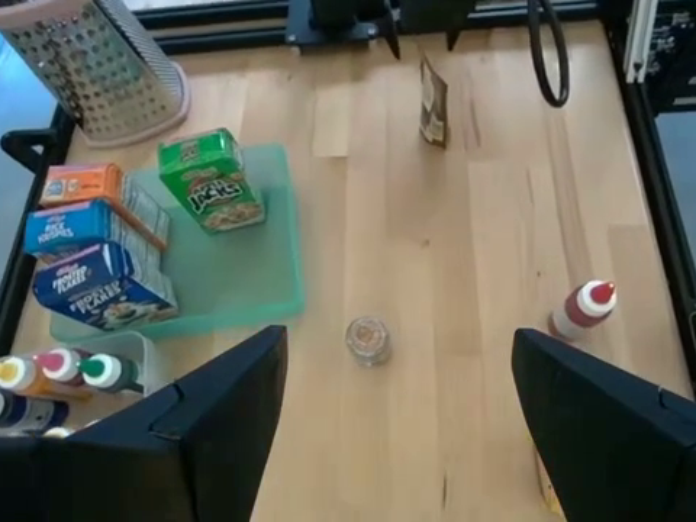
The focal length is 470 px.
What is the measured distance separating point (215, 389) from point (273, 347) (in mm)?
21

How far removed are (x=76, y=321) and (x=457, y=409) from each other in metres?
0.388

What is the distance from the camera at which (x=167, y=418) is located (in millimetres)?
63

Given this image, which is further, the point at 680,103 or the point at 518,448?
the point at 680,103

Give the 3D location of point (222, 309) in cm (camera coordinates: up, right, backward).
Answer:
(-5.4, -13.8, -52.0)

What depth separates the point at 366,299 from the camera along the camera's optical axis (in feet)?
1.650

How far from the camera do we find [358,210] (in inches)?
21.44

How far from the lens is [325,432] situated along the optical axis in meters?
0.456

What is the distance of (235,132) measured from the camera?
612 mm

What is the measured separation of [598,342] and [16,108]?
2201 mm

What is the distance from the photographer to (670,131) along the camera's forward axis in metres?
1.438

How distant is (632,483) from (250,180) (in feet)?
1.537

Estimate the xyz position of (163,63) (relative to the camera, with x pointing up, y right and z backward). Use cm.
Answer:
(25.3, -23.6, -60.2)

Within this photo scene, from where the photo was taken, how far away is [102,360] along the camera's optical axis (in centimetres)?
40.9

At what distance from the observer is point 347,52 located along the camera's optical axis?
640mm

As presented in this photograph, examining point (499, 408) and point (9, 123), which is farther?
point (9, 123)

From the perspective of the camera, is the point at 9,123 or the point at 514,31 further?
the point at 9,123
